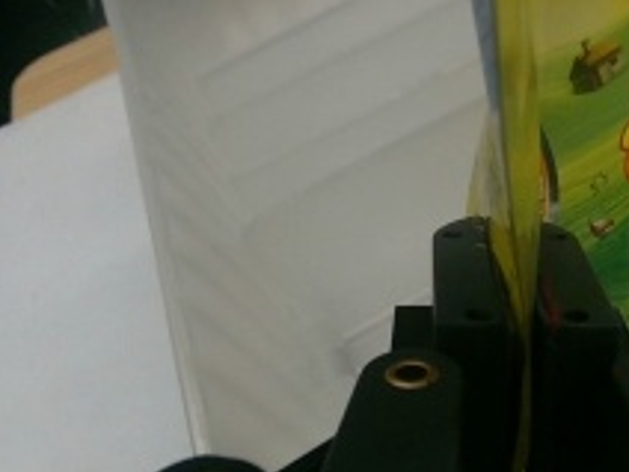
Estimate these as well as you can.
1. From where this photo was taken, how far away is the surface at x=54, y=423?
Roughly 242 millimetres.
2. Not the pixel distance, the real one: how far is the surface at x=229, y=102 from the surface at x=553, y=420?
Roughly 203 millimetres.
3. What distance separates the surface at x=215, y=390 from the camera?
Roughly 210 millimetres.
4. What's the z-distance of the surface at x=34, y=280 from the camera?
Roughly 292 millimetres.
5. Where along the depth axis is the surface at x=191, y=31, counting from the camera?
Roughly 239 millimetres.
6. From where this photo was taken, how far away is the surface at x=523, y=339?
Roughly 81 millimetres.
